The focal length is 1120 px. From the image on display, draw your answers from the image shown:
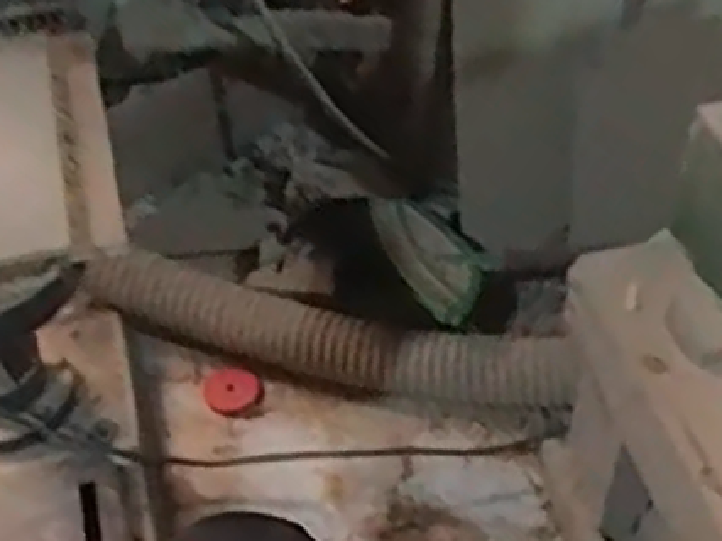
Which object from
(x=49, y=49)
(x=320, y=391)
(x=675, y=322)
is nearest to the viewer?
(x=49, y=49)

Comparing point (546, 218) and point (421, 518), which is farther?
point (546, 218)

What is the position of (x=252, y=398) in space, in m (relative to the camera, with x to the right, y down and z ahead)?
(-0.117, 0.138, 1.200)

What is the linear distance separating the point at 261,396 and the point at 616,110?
48.6cm

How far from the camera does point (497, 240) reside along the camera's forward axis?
50.04 inches

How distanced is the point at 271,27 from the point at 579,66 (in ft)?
1.082

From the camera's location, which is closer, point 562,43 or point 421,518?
point 421,518

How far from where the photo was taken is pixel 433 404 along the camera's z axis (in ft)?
3.895

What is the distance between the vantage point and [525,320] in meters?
1.279

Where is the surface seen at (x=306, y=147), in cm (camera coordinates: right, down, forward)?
(-7.1, -15.9, 147.5)

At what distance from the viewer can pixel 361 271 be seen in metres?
1.221

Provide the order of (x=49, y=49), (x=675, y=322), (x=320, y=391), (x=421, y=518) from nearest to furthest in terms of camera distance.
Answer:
(x=49, y=49), (x=675, y=322), (x=421, y=518), (x=320, y=391)

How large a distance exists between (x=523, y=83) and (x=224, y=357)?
43.8cm

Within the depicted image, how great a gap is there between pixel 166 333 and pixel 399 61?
16.12 inches

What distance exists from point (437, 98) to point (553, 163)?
160 millimetres

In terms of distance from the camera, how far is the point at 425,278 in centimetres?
118.3

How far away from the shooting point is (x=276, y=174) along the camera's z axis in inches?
57.38

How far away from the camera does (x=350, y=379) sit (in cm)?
118.4

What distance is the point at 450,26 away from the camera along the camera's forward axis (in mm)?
1225

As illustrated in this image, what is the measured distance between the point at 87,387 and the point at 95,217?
53.5 centimetres

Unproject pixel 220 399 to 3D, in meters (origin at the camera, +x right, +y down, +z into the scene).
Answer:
(-0.151, 0.140, 1.198)

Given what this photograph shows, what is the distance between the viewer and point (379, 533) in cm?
107.5

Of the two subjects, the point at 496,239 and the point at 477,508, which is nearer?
the point at 477,508
